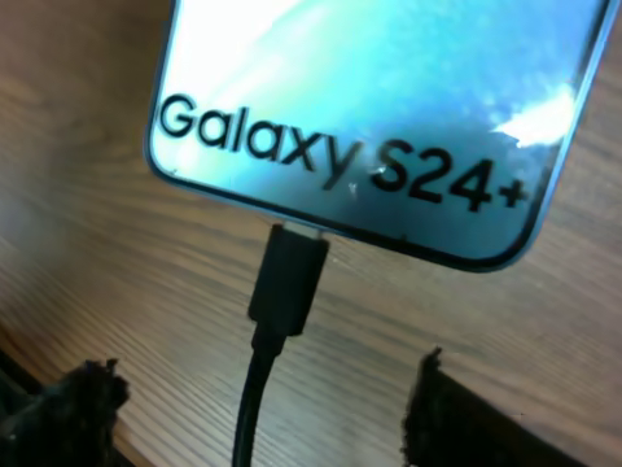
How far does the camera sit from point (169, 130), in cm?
8.4
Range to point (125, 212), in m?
0.301
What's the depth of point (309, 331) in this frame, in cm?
27.0
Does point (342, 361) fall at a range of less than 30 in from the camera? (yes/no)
yes
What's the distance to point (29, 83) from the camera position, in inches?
12.7
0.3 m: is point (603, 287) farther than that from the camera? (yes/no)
no
